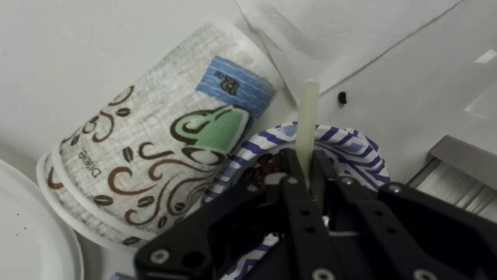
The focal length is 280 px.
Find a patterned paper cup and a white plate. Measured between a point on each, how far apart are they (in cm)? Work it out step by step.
Patterned paper cup: pixel (167, 144), depth ≈ 13.9 cm
White plate: pixel (35, 241), depth ≈ 22.4 cm
Offset across the image ≈ 15.0 cm
Depth offset = 22.4 - 13.9 = 8.5 cm
Total distance = sqrt(offset across the image^2 + depth offset^2) = sqrt(15.0^2 + 8.5^2) = 17.2 cm
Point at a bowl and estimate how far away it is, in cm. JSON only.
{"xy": [363, 157], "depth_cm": 20.6}
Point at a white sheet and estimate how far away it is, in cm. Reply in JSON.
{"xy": [337, 35], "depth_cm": 20.9}
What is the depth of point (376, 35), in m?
0.213
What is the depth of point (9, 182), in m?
0.192
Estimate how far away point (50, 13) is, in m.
0.178
